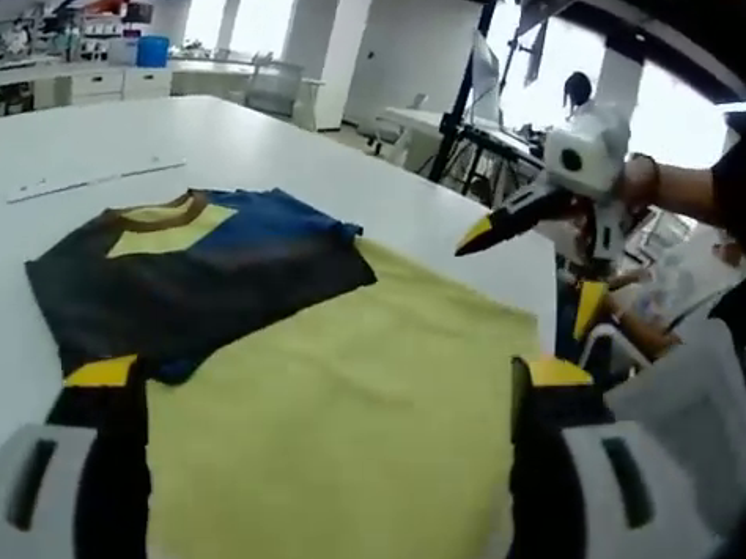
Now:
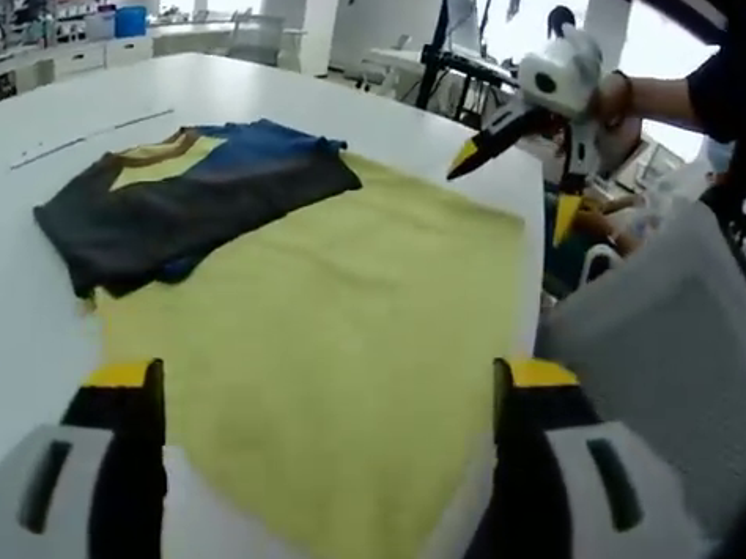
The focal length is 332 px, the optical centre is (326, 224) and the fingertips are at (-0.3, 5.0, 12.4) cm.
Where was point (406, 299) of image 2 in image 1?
[415, 416]
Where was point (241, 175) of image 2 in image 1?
[249, 259]
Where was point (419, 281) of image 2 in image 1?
[430, 395]
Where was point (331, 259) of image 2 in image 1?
[340, 368]
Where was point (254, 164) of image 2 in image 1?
[263, 246]
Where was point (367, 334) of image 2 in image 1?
[374, 456]
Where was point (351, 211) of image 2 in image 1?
[364, 311]
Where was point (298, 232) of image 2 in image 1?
[307, 335]
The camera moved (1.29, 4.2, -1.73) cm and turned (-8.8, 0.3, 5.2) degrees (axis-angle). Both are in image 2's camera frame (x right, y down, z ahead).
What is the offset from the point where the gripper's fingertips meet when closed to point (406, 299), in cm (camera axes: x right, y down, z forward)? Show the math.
Same point in image 1: (415, 416)
Lens distortion: too large to triangulate
Depth by eye ≈ 22.7 cm
Right of the camera ≈ 5.7 cm
Down from the camera ≈ 5.4 cm
Offset = (right, down, depth) - fingertips = (5.7, 5.4, 22.7) - (-0.3, 5.0, 12.4) = (6.0, 0.4, 10.3) cm
Between the fingers? no
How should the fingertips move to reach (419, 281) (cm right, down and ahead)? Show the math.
Same point in image 1: (430, 395)
Lens distortion: too large to triangulate
Depth by eye ≈ 24.5 cm
Right of the camera ≈ 7.2 cm
Down from the camera ≈ 4.4 cm
Offset = (right, down, depth) - fingertips = (7.2, 4.4, 24.5) - (-0.3, 5.0, 12.4) = (7.5, -0.6, 12.1) cm
Between the fingers? no
